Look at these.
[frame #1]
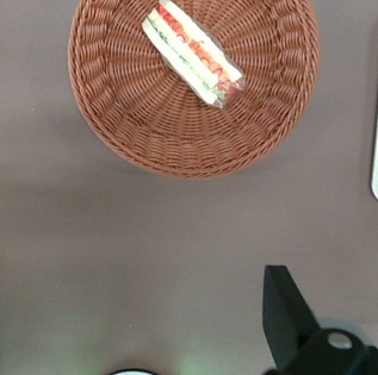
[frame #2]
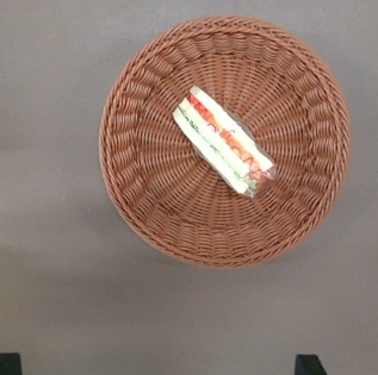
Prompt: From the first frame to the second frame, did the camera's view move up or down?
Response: Up.

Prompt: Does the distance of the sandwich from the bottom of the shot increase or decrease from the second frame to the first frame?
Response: Increase.

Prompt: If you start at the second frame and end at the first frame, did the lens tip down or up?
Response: Down.

